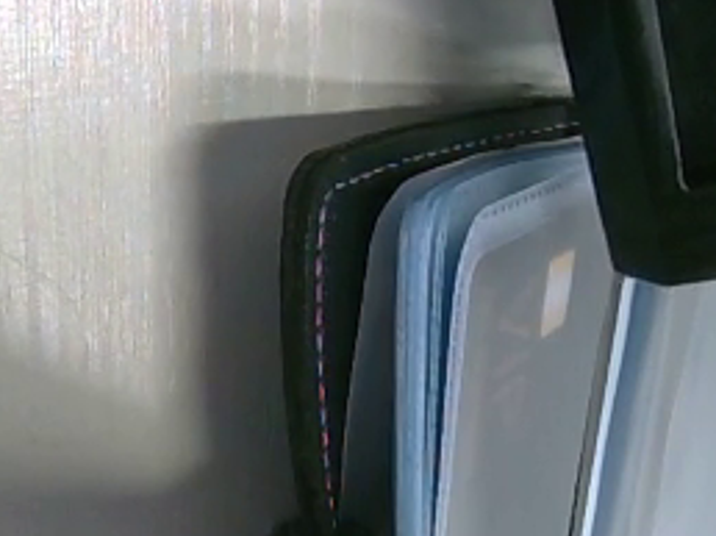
Does the tray located at <706, 45> sit beyond the 7 centimeters mark from the camera?
Answer:
yes
Does point <323, 254> sit beyond the 9 centimeters mark from the camera?
Answer:
yes
Does point <509, 326> sit beyond the 21 centimeters mark from the camera?
Answer:
no
Does point <631, 409> sit beyond the 8 centimeters mark from the camera?
Answer:
yes
